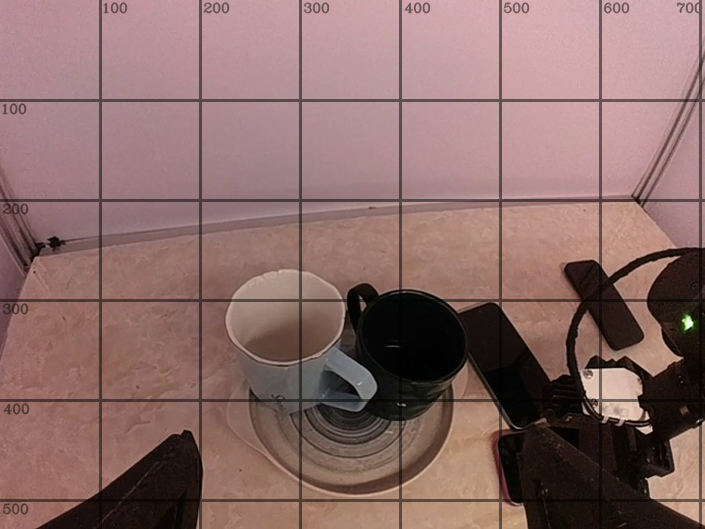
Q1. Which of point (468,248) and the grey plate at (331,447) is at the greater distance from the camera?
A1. point (468,248)

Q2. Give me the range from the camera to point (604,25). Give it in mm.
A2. 414

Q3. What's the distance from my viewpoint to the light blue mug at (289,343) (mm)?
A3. 320

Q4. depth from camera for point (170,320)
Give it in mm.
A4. 389

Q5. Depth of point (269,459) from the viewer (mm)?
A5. 279

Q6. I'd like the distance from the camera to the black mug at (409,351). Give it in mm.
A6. 352

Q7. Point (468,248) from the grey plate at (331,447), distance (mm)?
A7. 325

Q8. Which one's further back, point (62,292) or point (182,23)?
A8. point (62,292)

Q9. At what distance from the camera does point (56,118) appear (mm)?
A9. 349

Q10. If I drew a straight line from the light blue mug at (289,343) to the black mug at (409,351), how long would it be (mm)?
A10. 111

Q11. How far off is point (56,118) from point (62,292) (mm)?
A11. 215

